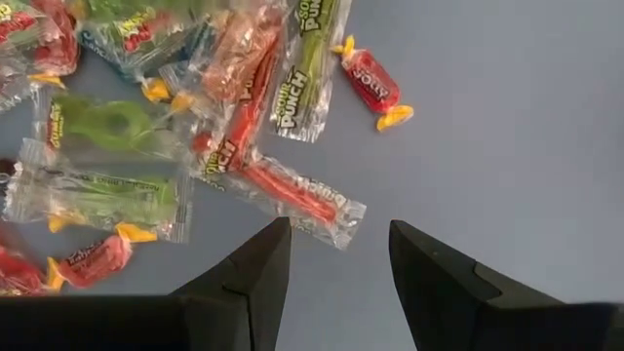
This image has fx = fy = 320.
[request] Give an estimate of the distance between the red Sour Punch packet at (292, 195) and the surface at (374, 99). Tell me briefly.
[reply] Somewhere around 0.065 meters.
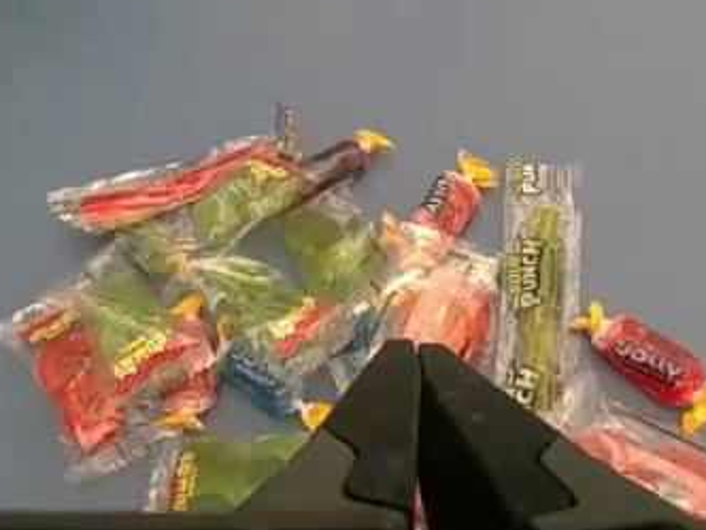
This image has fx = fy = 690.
[request] Give an estimate of the distance between the surface at (507, 137) and the surface at (164, 241). Tell me briefly.
[reply] Somewhere around 0.142 meters.
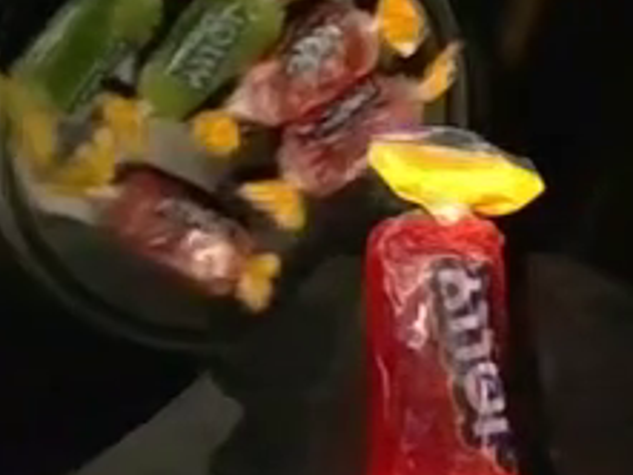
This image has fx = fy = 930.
[request] Give an estimate of the distance between the surface at (230, 47) and the surface at (428, 379). Tell me briefly.
[reply] Somewhere around 0.107 meters.
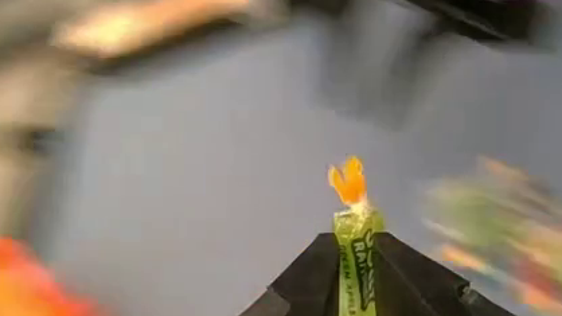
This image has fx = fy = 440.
[request] Give an estimate of the distance between the surface at (545, 123) and the green candy at (352, 265). Tell me briefly.
[reply] Somewhere around 0.337 meters.
